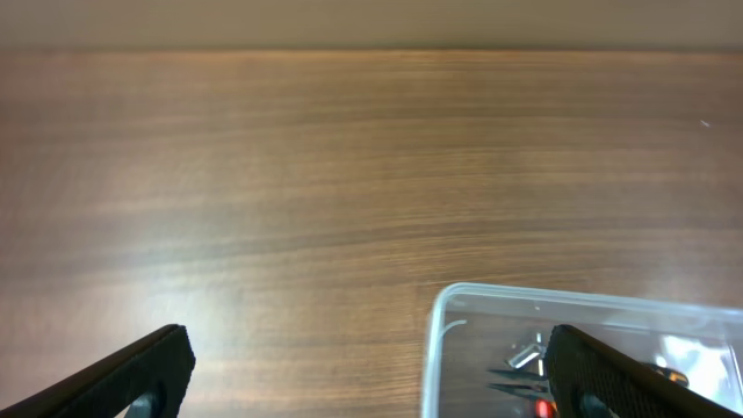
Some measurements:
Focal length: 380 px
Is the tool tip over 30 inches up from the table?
no

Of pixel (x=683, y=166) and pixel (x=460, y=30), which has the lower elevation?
pixel (x=683, y=166)

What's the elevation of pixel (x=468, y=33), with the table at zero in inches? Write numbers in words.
one inch

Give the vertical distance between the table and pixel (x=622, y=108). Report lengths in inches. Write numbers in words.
zero inches

